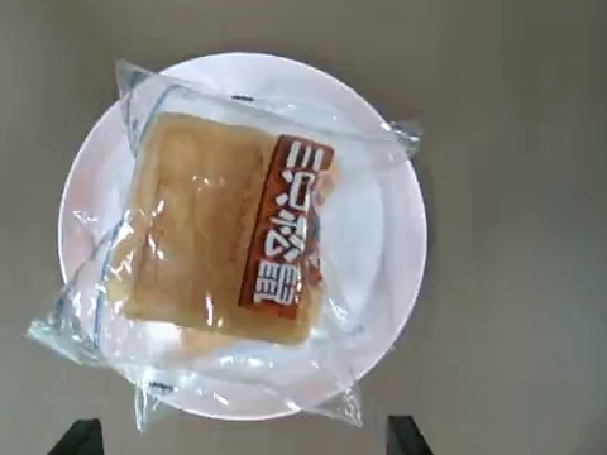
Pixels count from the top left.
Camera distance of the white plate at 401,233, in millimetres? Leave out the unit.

253

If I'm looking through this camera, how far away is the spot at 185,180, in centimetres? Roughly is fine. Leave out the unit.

20

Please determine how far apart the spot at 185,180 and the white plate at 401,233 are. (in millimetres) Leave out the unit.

114

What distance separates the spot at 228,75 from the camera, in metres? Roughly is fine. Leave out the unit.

0.25

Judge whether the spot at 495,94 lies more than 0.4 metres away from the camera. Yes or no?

No

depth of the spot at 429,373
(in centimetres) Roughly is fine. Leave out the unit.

27

